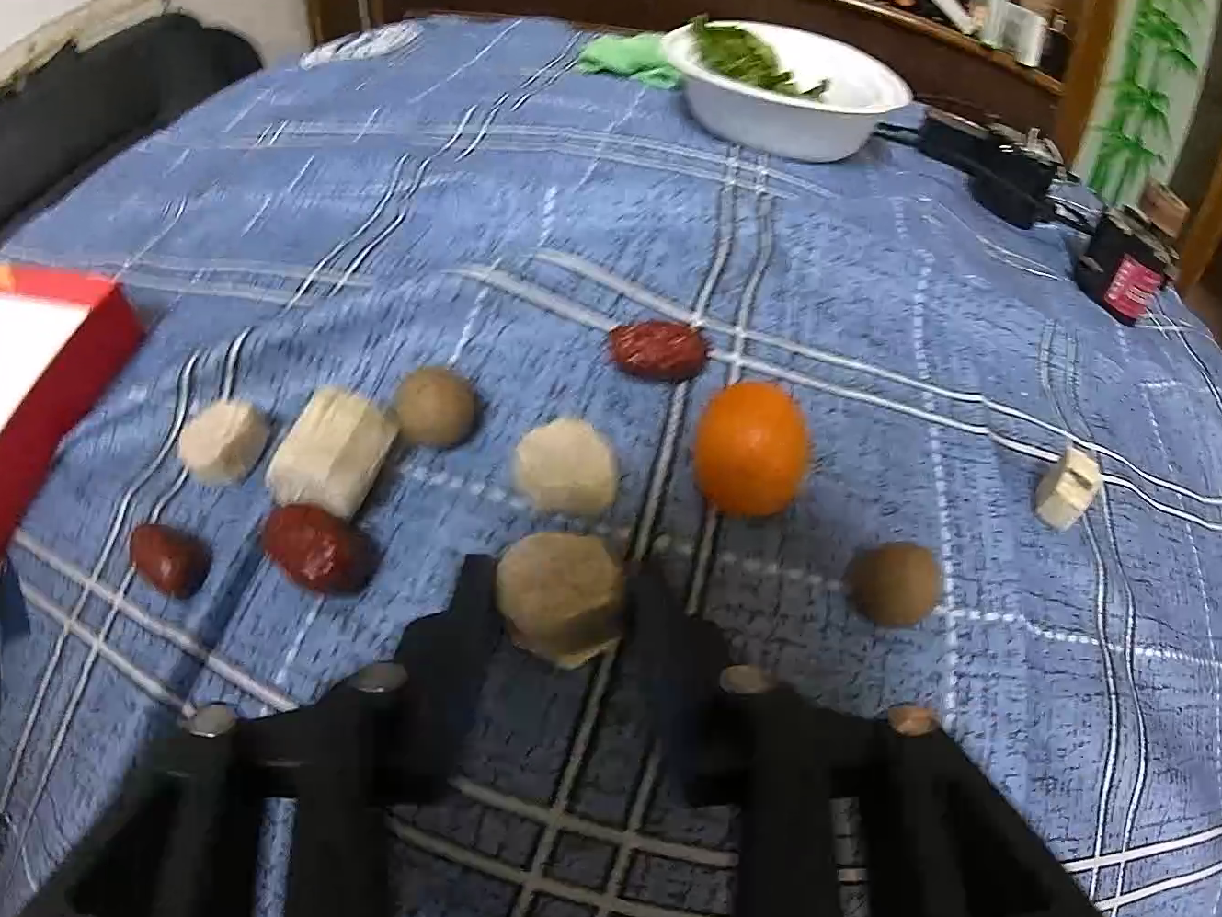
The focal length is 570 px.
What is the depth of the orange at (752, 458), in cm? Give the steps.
Actual span: about 2.9 cm
Edges: (752, 383), (752, 515)
Span in pixels = 515 - 383 = 132 px
Depth = focal length * actual span / span in pixels = 570 * 2.9 / 132 = 12.5 cm
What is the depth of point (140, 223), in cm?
24.4
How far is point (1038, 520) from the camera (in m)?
0.124
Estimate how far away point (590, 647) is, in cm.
10.7
